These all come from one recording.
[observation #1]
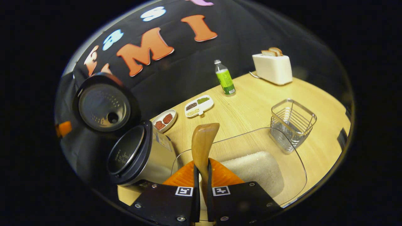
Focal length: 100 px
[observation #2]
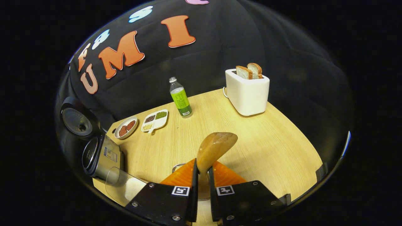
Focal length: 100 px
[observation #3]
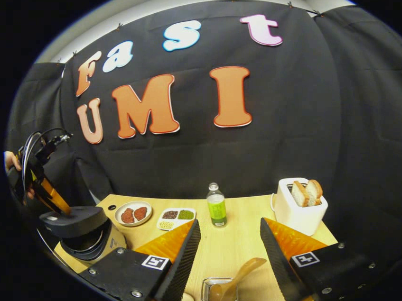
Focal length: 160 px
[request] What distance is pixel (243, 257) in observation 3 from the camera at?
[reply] Its depth is about 12.9 inches.
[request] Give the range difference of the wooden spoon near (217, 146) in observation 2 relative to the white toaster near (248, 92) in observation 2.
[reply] Something like -7.6 inches.
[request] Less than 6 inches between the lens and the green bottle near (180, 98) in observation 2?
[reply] nope
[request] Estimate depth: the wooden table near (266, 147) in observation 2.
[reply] That's 9.2 inches.
